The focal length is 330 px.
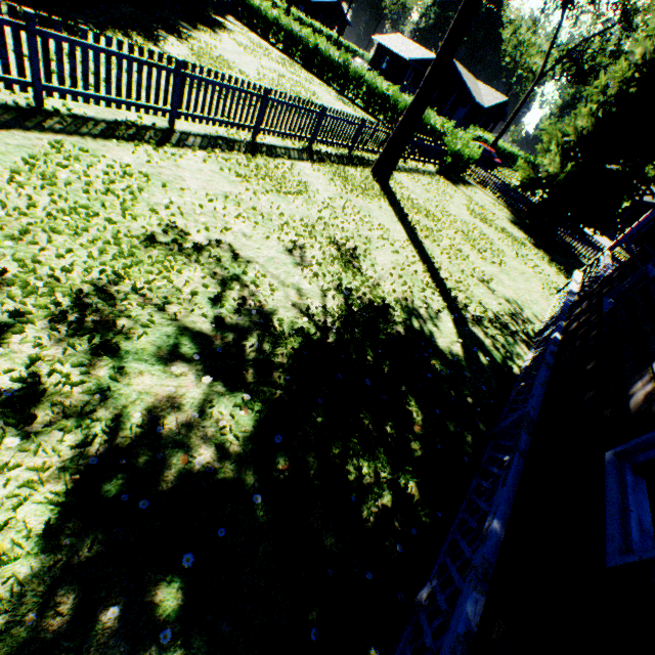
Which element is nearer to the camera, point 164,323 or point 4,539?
point 4,539

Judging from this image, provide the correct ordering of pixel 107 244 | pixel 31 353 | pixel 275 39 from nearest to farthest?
1. pixel 31 353
2. pixel 107 244
3. pixel 275 39

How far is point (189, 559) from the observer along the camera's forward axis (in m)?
2.53

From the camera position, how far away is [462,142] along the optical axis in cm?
1905

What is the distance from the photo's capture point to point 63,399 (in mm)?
2936

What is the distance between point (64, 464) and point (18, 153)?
16.5 ft

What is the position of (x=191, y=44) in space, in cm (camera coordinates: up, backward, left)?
(1258, -1455, 603)

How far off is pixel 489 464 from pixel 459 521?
3.26 ft

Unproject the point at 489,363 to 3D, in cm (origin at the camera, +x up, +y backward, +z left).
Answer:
(-74, -668, -331)

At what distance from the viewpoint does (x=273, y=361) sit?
419 cm

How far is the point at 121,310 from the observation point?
381 centimetres

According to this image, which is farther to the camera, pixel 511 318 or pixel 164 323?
pixel 511 318

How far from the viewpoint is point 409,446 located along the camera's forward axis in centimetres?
429

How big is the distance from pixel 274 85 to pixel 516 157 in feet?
171

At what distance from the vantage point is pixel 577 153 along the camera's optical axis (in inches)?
704

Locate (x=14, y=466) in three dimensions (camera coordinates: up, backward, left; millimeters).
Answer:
(-1040, -2457, 2346)

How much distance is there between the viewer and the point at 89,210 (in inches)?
184

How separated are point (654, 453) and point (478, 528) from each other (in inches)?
66.5

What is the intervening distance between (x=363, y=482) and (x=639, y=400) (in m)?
2.61

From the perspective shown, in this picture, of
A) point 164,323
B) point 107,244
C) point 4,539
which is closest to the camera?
point 4,539

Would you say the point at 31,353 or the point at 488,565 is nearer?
the point at 488,565

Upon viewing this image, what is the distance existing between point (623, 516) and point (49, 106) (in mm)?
9674

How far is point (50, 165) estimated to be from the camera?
16.5ft
